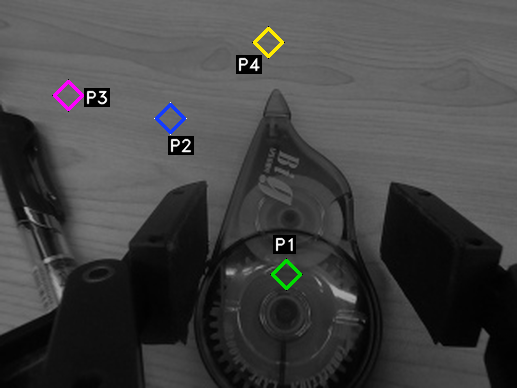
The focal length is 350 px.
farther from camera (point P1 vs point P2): point P2
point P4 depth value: 0.16 m
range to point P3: 0.15 m
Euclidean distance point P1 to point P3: 0.12 m
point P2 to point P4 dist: 0.06 m
